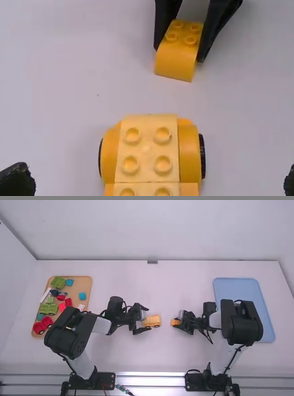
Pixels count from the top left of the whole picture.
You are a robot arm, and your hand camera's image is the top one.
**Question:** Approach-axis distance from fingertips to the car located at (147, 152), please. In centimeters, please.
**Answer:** 3.7

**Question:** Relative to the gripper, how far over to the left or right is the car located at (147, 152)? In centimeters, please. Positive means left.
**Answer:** 0.5

